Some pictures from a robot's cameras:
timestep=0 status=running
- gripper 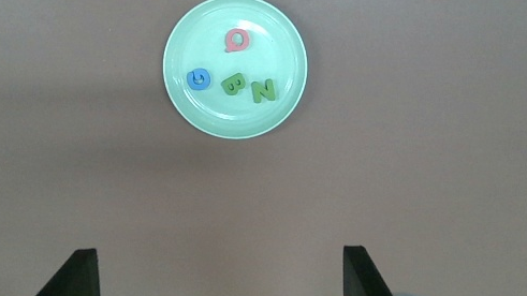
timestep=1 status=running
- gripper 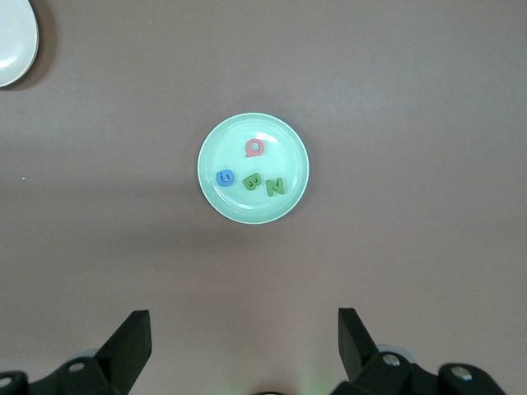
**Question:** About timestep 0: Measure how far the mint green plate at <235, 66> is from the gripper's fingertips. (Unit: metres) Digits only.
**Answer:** 0.44

